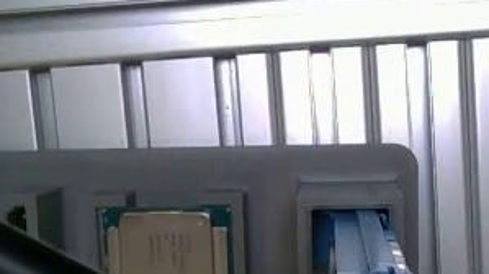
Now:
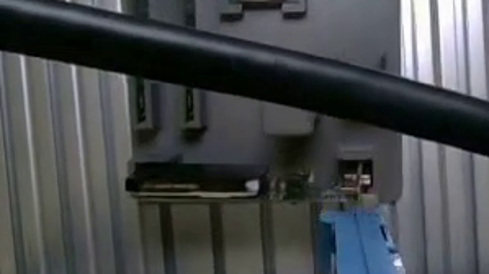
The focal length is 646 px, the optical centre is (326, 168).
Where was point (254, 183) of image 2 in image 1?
out of view
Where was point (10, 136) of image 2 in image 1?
out of view
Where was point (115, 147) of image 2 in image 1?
out of view
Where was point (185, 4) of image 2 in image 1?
out of view
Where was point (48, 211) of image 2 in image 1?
out of view
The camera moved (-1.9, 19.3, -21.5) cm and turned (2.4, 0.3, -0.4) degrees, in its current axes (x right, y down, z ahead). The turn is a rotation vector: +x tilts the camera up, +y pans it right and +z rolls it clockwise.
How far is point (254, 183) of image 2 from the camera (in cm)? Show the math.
In image 1: out of view, so can't triangulate
Depth by eye ≈ 42.7 cm
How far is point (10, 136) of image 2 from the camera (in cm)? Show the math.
In image 1: out of view, so can't triangulate
Depth by eye ≈ 50.4 cm
